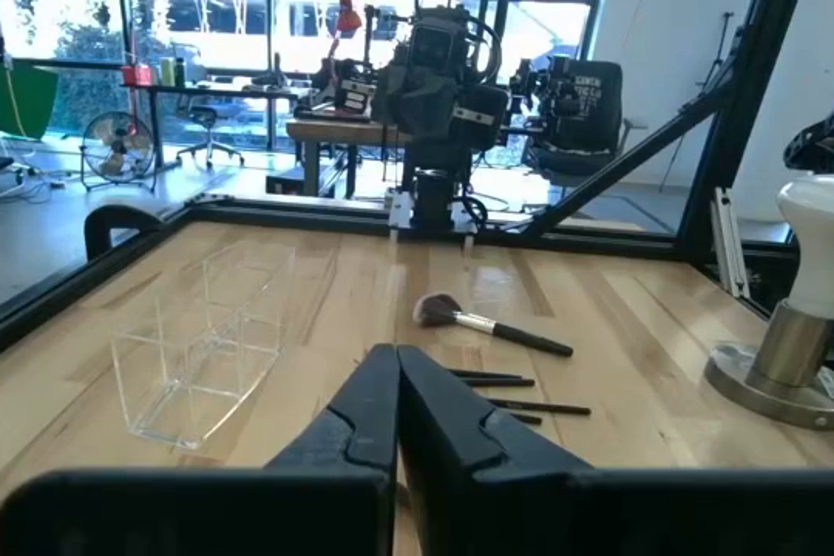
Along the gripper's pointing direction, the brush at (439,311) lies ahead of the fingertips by 14.3 inches.
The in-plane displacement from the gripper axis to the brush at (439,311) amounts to 3.0 inches right and 5.6 inches down.
